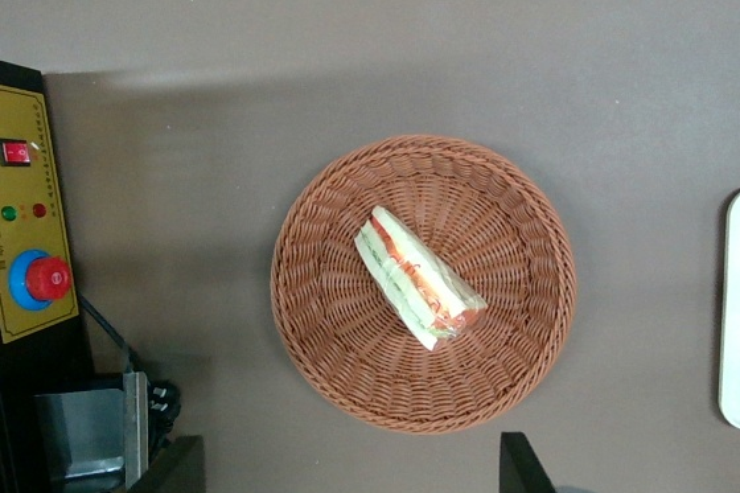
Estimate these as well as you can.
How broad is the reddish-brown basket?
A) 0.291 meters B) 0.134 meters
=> A
